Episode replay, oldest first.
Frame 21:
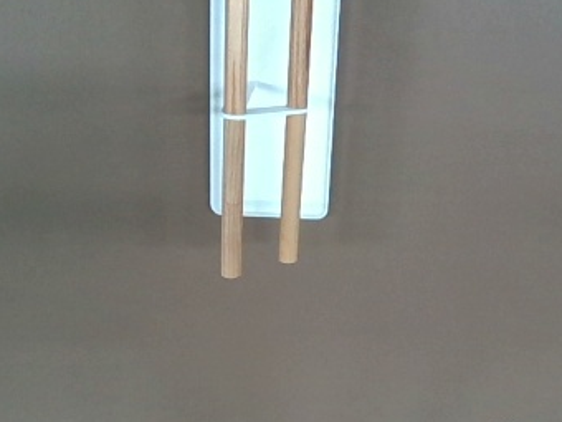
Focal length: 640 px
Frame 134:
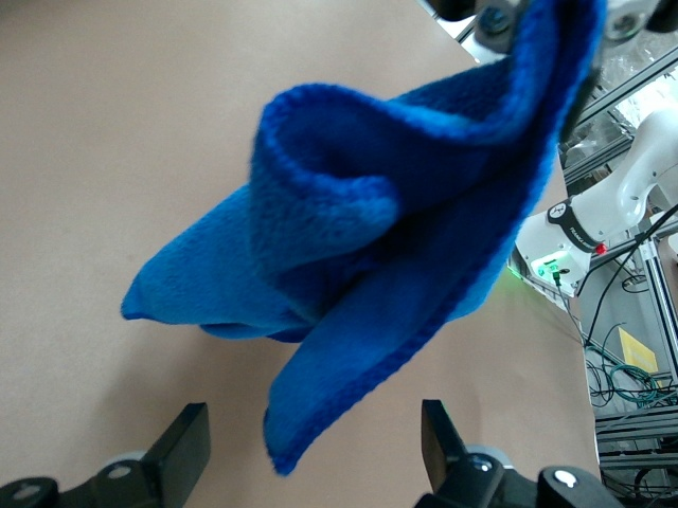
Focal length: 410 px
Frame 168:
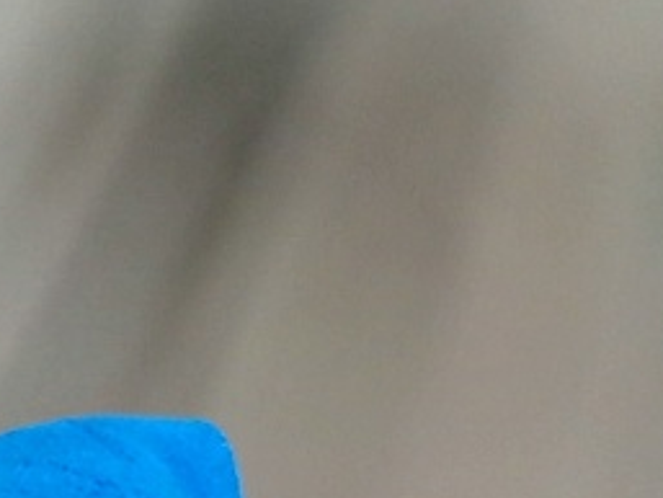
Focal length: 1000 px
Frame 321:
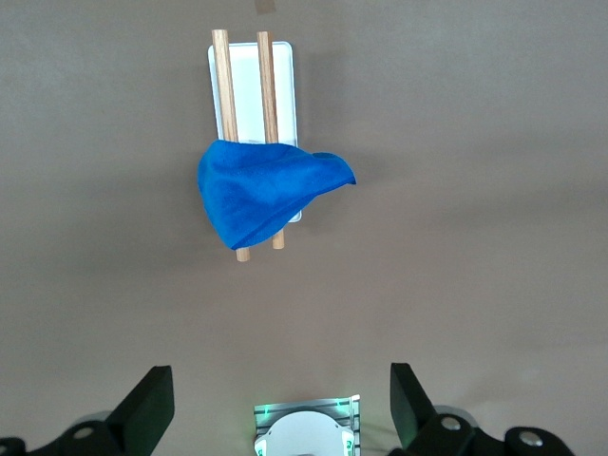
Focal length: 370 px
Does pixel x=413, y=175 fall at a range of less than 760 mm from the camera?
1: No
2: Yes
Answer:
2
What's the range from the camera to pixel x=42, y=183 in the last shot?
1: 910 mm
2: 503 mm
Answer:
2
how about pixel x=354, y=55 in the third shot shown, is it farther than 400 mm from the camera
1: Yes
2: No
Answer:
1
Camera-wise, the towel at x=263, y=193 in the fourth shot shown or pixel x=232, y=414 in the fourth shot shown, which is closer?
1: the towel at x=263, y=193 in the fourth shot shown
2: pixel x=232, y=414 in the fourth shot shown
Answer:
1
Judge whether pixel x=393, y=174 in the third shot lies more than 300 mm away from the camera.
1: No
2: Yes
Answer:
2
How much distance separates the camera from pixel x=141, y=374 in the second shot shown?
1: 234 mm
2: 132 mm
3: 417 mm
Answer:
3
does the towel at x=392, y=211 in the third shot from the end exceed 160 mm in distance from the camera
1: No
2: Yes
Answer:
1
